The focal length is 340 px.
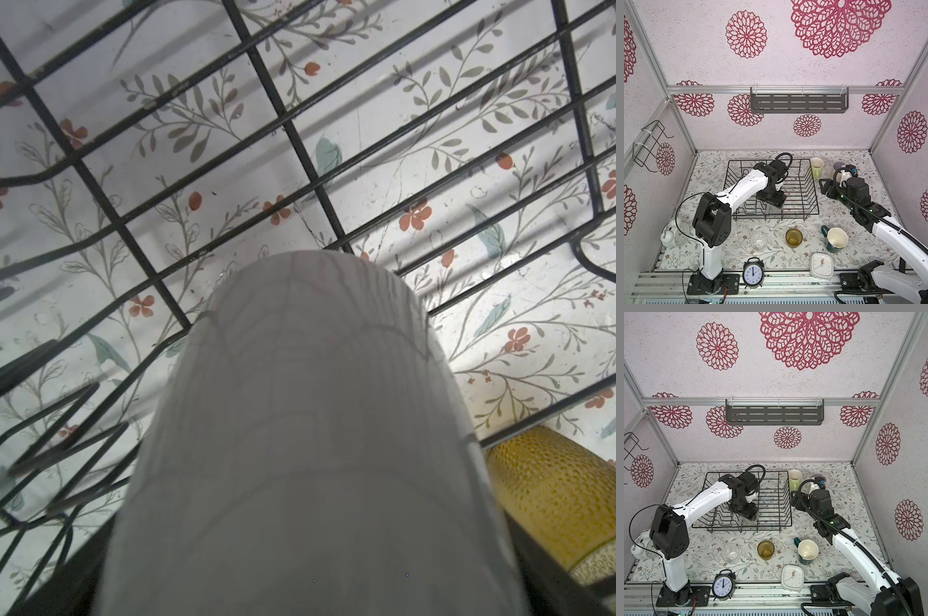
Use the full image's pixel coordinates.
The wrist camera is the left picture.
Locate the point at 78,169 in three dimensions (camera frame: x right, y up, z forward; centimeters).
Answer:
(-9.9, 5.7, 15.3)

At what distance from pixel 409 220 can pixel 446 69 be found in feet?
0.195

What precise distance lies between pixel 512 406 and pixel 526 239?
9.8 centimetres

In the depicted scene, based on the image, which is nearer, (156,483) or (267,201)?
(156,483)

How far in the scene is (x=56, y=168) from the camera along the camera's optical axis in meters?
0.152

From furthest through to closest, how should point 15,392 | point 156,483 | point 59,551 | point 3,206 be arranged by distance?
point 59,551 > point 15,392 > point 3,206 > point 156,483

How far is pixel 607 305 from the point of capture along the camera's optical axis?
0.610 feet

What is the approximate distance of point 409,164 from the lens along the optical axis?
0.155 m

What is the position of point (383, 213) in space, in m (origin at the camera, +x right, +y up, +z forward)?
(0.036, 0.042, 0.163)

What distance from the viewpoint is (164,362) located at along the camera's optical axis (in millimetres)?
187

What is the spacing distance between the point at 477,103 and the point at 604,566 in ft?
0.622

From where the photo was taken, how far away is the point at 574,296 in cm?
18.3

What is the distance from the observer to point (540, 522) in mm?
161

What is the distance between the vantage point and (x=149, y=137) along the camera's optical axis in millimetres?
149

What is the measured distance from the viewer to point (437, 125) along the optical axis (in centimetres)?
15.0

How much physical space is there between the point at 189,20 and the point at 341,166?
0.256ft

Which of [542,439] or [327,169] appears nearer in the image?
[327,169]
